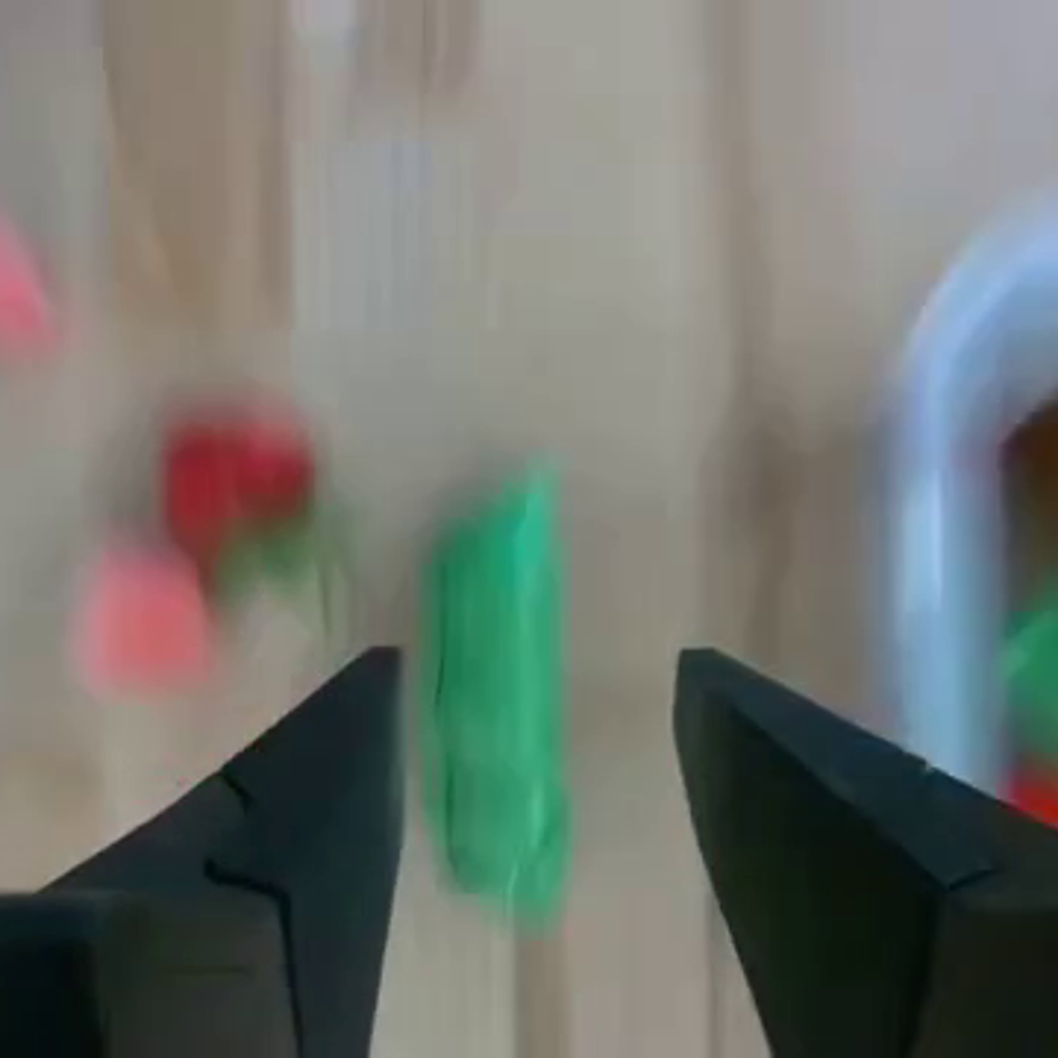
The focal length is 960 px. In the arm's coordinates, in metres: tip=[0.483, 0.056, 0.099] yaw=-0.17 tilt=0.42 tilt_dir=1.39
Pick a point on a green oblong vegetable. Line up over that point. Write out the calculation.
Green oblong vegetable: at (495, 692)
Going straight down, the gripper lands at: (529, 651)
Gap right in the picture ≈ -0.008 m
Gap up in the picture ≈ -0.007 m
Picture right, in the arm's axes = (cos(yaw), sin(yaw)) = (cos(-0.17), sin(-0.17)) = (0.986, -0.169)
Picture up, in the arm's axes = (-sin(yaw), cos(yaw)) = (0.169, 0.986)
Move = gap right · picture right + gap up · picture up = -0.008 · (0.986, -0.169) + (-0.007) · (0.169, 0.986) = (-0.009, -0.006) m
Target = tip + move = (0.483, 0.056) + (-0.009, -0.006) = (0.474, 0.050) m
Length of the move = √((-0.009)² + (-0.006)²) = 0.011 m
Lined up to begin with (within 0.02 m)? 0.011 < 0.02, so yes
